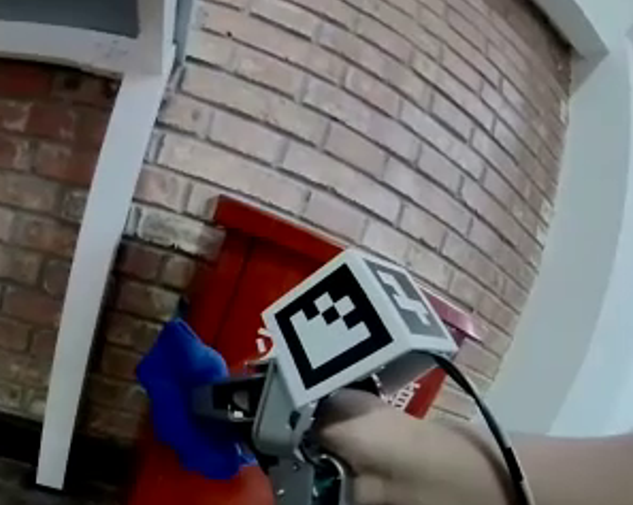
1. Work out how far the surface at (101, 431) is from the camera's viewpoint. A rough figure will do.
417 mm.
2. Locate the cloth with one point.
(180, 393)
